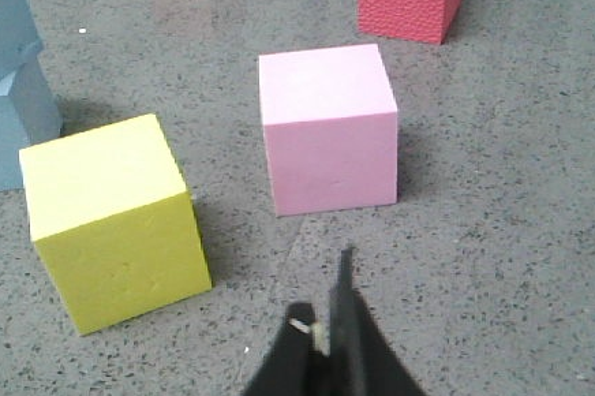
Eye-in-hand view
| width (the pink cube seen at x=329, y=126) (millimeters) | 61 |
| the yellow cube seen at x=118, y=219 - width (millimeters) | 60 |
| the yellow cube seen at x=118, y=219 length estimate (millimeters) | 85 |
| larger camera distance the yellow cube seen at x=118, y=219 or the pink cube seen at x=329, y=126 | pink cube |
